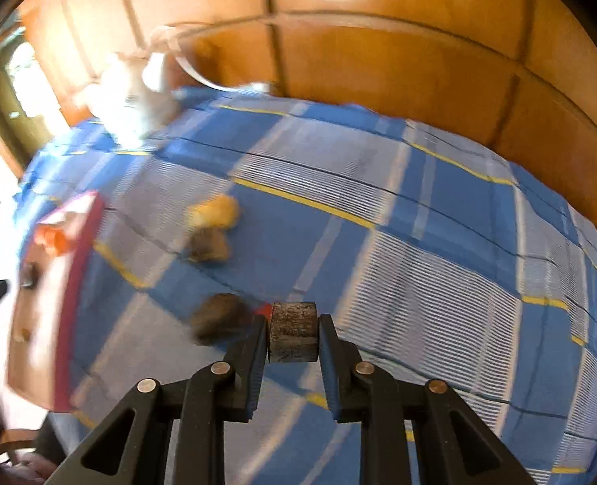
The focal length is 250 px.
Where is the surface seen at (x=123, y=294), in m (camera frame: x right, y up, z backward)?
(-0.177, -0.050, -0.198)

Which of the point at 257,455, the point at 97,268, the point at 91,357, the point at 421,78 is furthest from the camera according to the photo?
the point at 421,78

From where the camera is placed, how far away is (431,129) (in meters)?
0.307

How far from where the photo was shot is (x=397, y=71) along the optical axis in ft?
0.934

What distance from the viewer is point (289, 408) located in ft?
0.471

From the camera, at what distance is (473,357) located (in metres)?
0.147

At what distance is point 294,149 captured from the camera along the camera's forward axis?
294mm

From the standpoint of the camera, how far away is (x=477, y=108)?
0.259 m

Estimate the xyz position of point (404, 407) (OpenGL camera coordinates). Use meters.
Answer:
(0.035, -0.053, -0.061)

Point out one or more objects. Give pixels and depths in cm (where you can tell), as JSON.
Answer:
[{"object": "cloth", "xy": [213, 232], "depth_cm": 19.6}, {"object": "pink-rimmed tray", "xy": [80, 264]}, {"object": "white kettle", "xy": [133, 97], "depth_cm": 29.6}]

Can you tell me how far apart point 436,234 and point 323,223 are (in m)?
0.112

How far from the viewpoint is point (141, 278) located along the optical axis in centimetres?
20.9

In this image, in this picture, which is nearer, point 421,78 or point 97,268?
point 97,268

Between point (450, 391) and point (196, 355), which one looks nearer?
point (450, 391)

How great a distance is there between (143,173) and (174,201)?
0.092 meters

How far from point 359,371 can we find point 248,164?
26.5 cm

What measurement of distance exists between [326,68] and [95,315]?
18.38 inches

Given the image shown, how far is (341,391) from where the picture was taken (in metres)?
0.068
